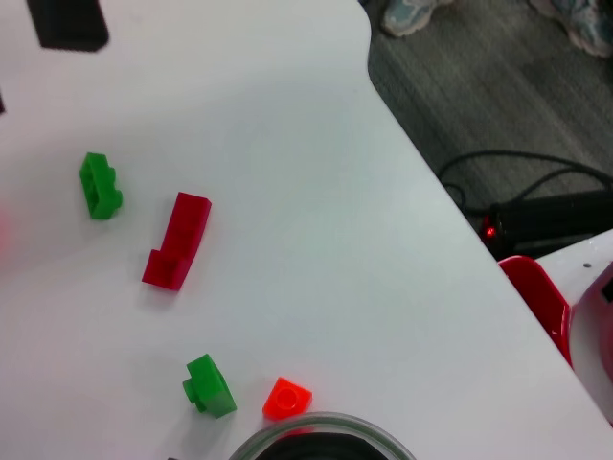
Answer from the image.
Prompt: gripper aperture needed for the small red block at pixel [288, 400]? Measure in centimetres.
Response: Approximately 1.5 centimetres.

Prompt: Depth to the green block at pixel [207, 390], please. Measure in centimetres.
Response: It's 21.3 centimetres away.

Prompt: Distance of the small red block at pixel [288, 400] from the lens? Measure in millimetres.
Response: 232 millimetres from the camera.

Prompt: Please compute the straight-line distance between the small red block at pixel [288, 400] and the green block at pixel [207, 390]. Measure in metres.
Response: It comes to 0.036 metres.

